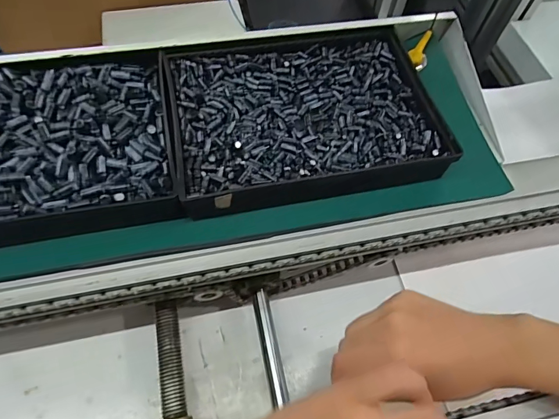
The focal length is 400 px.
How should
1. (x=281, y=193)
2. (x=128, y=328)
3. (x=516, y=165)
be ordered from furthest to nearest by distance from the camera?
(x=128, y=328) > (x=516, y=165) > (x=281, y=193)

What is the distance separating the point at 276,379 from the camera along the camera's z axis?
341 mm

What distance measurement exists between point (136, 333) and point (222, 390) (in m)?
0.099

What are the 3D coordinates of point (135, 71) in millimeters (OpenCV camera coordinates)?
(-132, -126, 366)

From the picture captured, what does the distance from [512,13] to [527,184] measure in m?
0.468

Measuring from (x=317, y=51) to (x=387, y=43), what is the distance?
0.071 m

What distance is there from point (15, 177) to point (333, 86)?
0.279 meters

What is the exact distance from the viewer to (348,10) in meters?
0.650

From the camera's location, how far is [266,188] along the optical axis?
0.308 m

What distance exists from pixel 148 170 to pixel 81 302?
11.1cm

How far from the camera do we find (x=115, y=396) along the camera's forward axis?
0.361m

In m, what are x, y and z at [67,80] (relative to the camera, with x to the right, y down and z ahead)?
(-0.183, -0.112, 0.344)

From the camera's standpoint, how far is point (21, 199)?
0.290 metres

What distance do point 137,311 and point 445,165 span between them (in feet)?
1.048

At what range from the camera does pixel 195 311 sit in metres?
0.400

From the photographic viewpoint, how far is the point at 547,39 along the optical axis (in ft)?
2.726

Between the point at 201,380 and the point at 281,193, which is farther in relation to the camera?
the point at 201,380

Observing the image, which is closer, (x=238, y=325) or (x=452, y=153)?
(x=452, y=153)

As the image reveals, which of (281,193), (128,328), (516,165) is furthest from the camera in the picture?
(128,328)

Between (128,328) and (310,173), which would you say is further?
(128,328)

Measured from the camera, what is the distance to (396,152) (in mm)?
331

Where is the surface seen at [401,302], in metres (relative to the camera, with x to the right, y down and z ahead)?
(0.086, 0.066, 0.282)

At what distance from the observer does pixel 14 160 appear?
0.314 m
